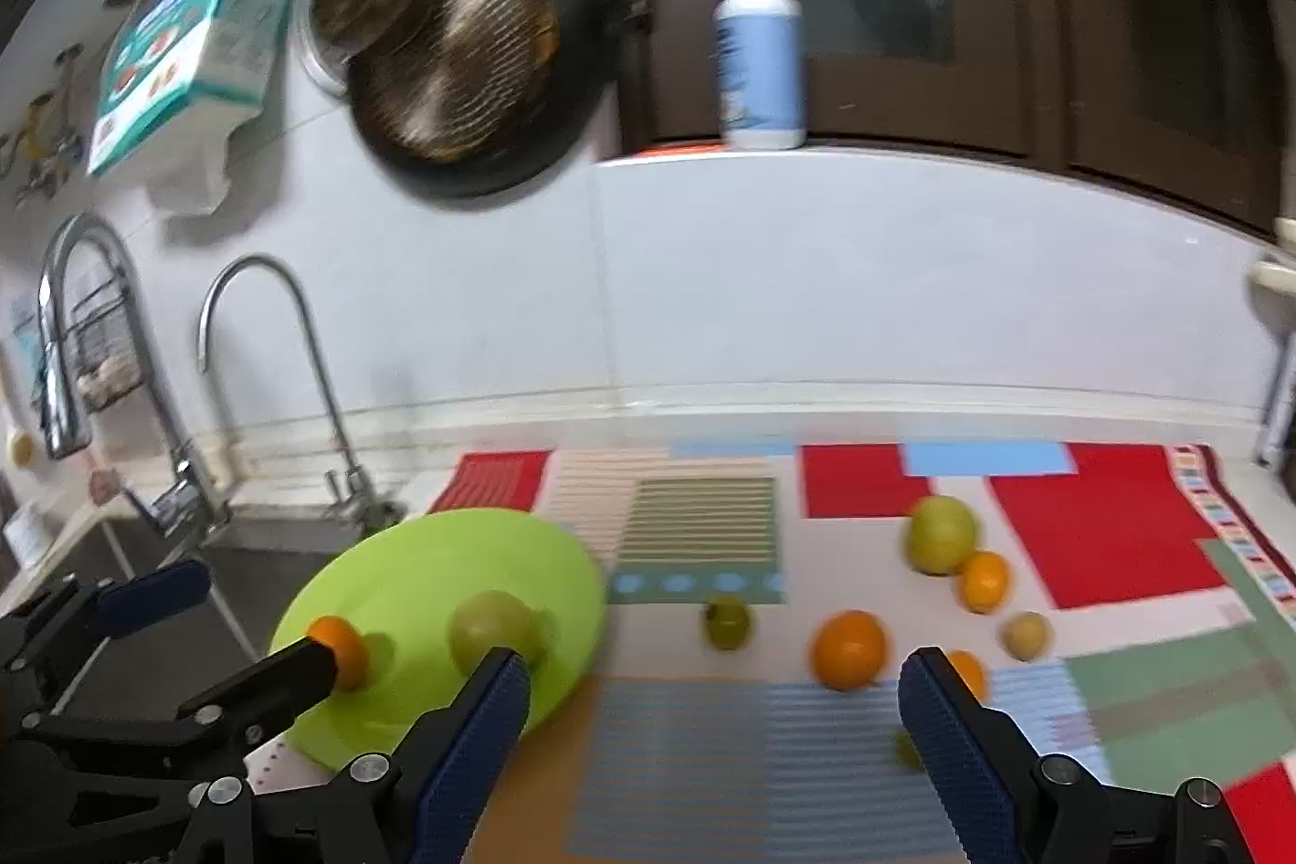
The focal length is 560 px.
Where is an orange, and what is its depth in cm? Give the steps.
Location: (850, 644)
Edge pixels: (813, 669), (885, 633)
Size in the image = √((885 - 813)² + (669 - 633)²) = 80 px
Real size ≈ 3.9 cm
Depth = focal length × real size / size in the image = 560 × 3.9 / 80 = 27.3 cm
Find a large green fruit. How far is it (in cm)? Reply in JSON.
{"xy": [942, 532], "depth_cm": 31.7}
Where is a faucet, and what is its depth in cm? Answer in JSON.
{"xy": [358, 504], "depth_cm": 41.0}
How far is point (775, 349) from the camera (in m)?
0.442
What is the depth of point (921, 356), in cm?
43.7
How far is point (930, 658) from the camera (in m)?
0.102
